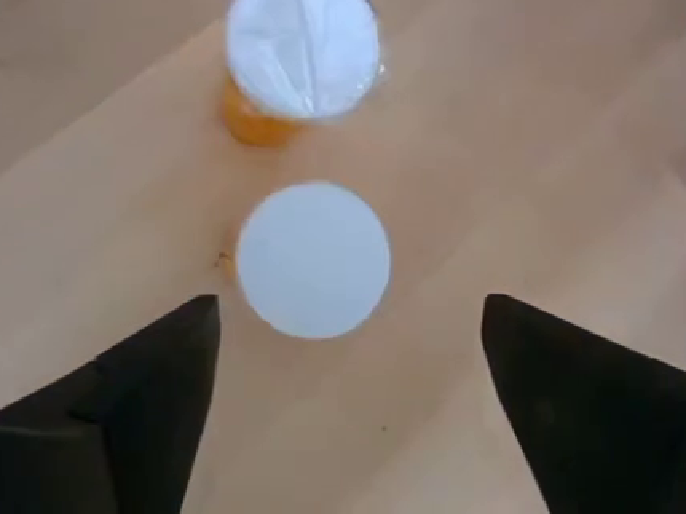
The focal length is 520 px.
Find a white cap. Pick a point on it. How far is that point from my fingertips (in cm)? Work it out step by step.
Where the fingertips would meet: at (347, 322), depth ≈ 11.0 cm
White cap: at (303, 34), depth ≈ 14.5 cm
Ahead = object depth - fingertip depth = 14.5 - 11.0 = 3.5 cm
Right of the fingertips ≈ -0.9 cm
Down from the fingertips ≈ -7.5 cm
Distance = √(ahead² + right² + down²) = √(3.5² + (-0.9)² + (-7.5)²) = 8.3 cm
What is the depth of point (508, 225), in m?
0.24
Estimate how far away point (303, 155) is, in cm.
21.3
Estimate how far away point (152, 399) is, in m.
0.07
